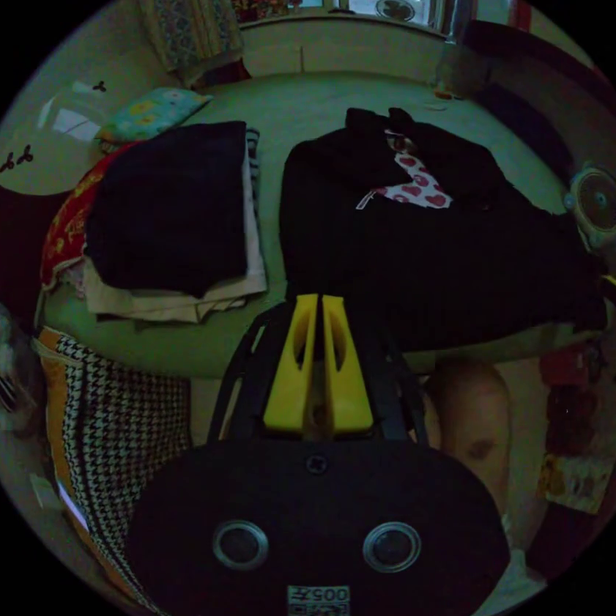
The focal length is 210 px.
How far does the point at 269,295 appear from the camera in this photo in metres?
0.386

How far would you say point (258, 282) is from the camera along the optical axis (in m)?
0.360

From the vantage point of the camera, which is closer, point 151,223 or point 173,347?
point 151,223

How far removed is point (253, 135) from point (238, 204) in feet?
0.887

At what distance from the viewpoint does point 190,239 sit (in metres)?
0.285

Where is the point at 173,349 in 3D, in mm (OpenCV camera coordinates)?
(-297, 90, 395)

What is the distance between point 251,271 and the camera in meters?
0.354

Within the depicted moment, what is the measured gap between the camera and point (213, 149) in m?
0.314

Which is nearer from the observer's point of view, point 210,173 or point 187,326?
point 210,173

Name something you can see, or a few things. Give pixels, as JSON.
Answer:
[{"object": "bed", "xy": [310, 105]}, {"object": "black short sleeve", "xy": [435, 245]}]

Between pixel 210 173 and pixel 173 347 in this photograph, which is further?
pixel 173 347

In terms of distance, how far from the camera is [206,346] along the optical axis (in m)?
0.382

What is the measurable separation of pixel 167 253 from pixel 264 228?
21.5 centimetres

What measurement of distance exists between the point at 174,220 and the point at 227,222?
90 millimetres

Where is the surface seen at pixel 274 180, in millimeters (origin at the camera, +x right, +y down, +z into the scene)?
(-89, -321, 460)

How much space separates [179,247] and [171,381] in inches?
27.67

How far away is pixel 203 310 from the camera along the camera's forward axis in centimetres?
35.3

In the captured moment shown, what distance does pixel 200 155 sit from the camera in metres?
0.303
